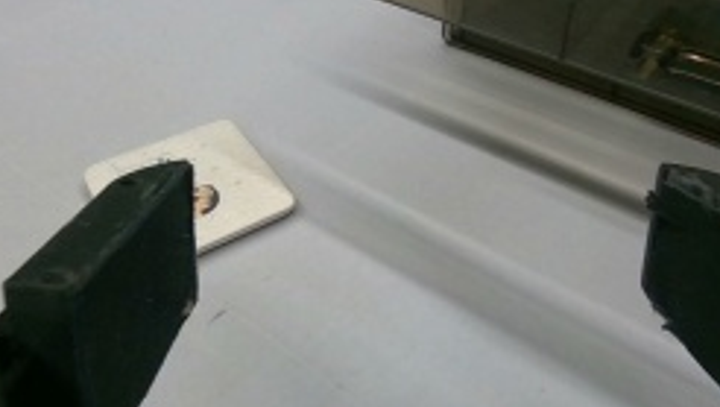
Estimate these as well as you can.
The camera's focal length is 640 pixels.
spatial distance point (60, 80) to point (616, 303) (cm) = 23.8
farther item, point (273, 250) vs point (580, 103) = point (580, 103)
point (616, 303) range from camera (cm) = 19.2
point (501, 162) distance to camera (cm) = 23.6
estimated depth of point (60, 80) (cm) = 27.4
closest to lens, point (689, 130) or point (259, 273) = point (259, 273)
dist point (689, 130) to point (259, 273) (cm) = 17.6
